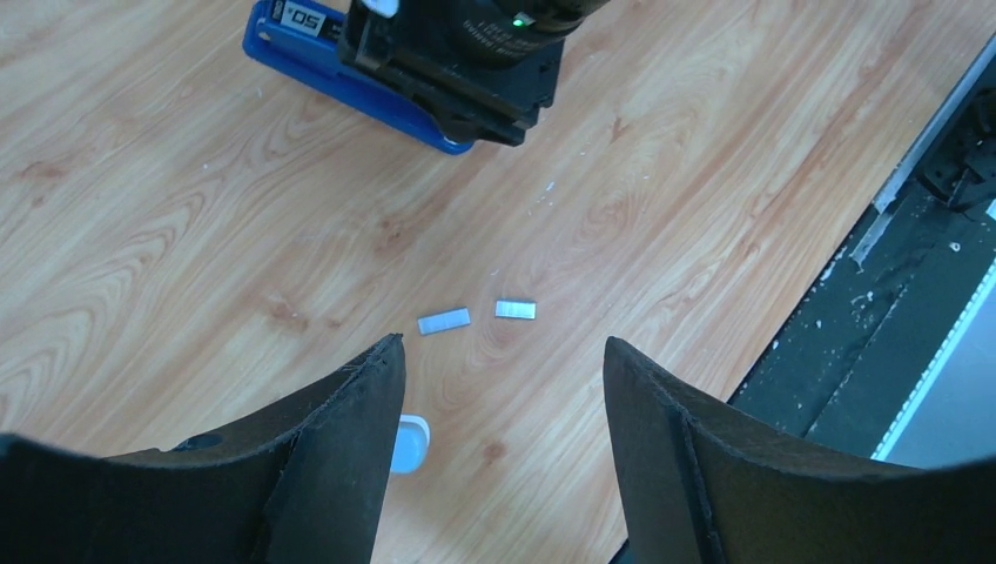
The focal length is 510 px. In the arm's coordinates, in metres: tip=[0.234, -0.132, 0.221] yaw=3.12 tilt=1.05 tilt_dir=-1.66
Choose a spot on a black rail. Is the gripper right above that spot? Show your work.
Black rail: at (893, 317)
Spot straight below the gripper: (463, 357)
Offset right in the image ≈ 0.355 m
Offset up in the image ≈ 0.037 m
Image right, in the arm's axes = (cos(yaw), sin(yaw)) = (cos(3.12), sin(3.12)) = (-1.000, 0.022)
Image up, in the arm's axes = (-sin(yaw), cos(yaw)) = (-0.022, -1.000)
Move = offset right × image right + offset up × image up = 0.355 × (-1.000, 0.022) + 0.037 × (-0.022, -1.000) = (-0.356, -0.029) m
Target = tip + move = (0.234, -0.132) + (-0.356, -0.029) = (-0.122, -0.161) m
Length of the move = √((-0.356)² + (-0.029)²) = 0.357 m
Lined up (within 0.02 m)? 0.357 ≥ 0.02, so no
